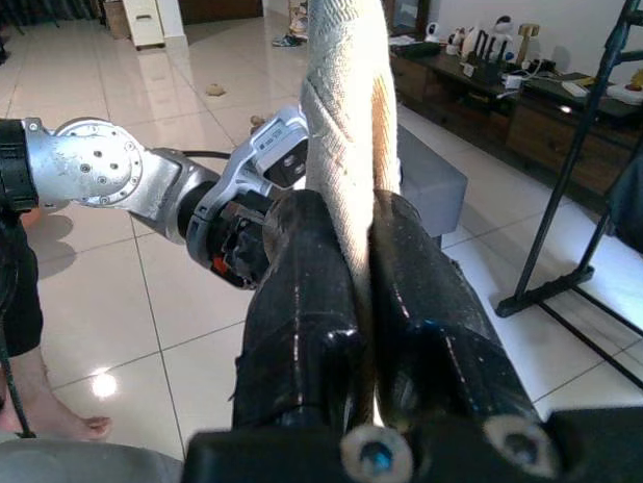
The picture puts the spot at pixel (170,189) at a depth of 29.8 cm.
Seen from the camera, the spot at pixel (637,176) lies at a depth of 78.1 cm.
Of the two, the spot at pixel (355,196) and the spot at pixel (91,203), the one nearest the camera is the spot at pixel (355,196).
